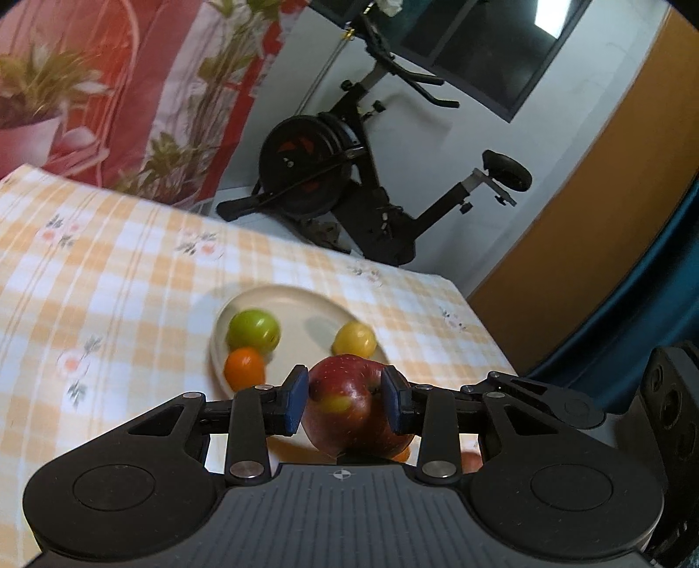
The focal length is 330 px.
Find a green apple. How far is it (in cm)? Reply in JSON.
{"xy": [253, 328], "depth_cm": 28.1}
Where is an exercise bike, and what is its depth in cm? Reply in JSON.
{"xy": [309, 156], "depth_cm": 129.4}
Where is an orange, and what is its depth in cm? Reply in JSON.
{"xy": [243, 369], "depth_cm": 25.5}
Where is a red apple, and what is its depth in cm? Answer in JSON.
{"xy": [343, 417], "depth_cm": 15.0}
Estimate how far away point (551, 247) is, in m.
0.76
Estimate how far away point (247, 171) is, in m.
1.53
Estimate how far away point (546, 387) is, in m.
0.18
